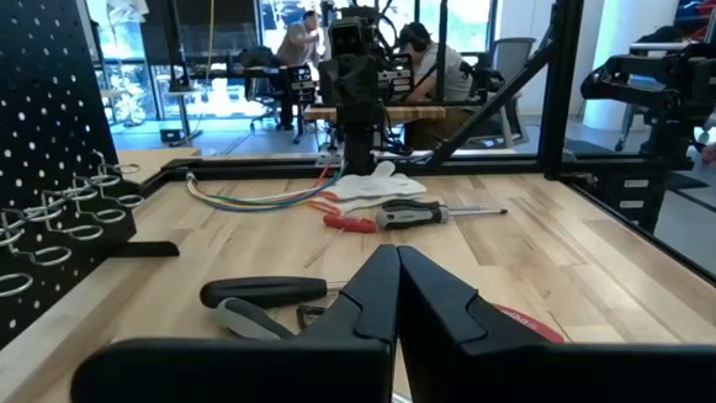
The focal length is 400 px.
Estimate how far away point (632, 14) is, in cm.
351.2
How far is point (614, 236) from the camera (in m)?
0.504
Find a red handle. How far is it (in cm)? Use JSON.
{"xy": [354, 226], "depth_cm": 53.7}
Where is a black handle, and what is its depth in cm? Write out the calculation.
Pixel: (266, 291)
Edge pixels: (200, 292), (327, 292)
Size in pixels = 327 − 200 = 127 px
True size ≈ 12.2 cm
Depth = focal length × true size / size in pixels = 400 × 12.2 / 127 = 38.4 cm
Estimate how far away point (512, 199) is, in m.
0.627
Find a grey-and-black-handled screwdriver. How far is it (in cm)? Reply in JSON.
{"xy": [401, 215], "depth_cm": 54.7}
